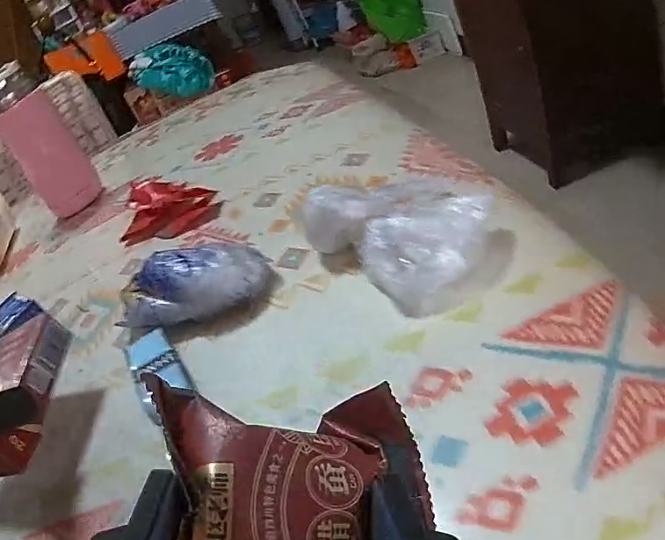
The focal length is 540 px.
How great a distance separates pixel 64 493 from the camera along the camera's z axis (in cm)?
23.0

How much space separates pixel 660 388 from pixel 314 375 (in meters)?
0.15

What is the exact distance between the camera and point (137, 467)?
231 millimetres

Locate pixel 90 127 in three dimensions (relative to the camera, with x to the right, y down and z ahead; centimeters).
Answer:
(-46.1, -29.2, 95.6)

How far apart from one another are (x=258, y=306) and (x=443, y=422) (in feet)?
0.44

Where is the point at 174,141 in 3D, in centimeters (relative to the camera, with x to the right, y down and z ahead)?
(-18.3, -15.6, 61.0)

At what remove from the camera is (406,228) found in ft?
0.90

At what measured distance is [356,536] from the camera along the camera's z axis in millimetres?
102

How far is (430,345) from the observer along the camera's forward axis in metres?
0.23

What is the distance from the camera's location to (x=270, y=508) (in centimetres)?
9.9

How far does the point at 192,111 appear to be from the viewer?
696 mm

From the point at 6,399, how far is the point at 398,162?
290mm

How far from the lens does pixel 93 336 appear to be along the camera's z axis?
1.104 feet

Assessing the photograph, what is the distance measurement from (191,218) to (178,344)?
0.14 metres

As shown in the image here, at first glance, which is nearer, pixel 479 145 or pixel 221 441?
pixel 221 441

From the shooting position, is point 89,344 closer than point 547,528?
No

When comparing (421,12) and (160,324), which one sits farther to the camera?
(421,12)

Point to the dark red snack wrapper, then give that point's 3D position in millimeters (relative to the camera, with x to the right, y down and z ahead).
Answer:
[290, 512], at (-8, 48, 100)
